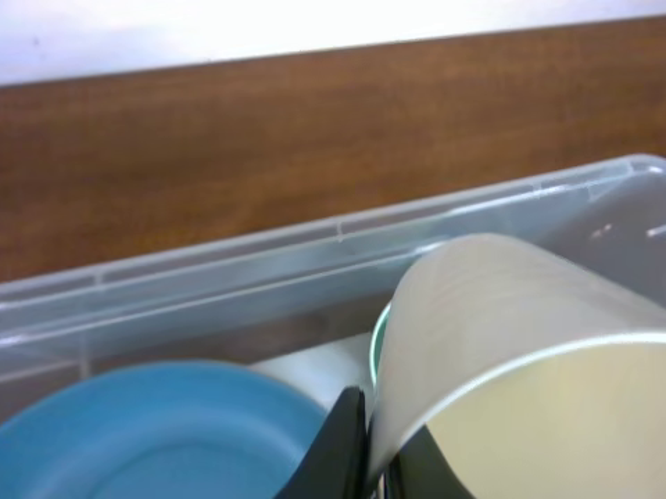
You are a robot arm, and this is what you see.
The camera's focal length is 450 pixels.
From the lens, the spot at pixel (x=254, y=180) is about 30.6 cm away.
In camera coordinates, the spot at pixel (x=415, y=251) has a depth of 19.8 cm.
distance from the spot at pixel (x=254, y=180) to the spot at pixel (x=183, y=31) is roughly 10.2 cm
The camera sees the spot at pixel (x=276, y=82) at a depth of 32.3 cm.
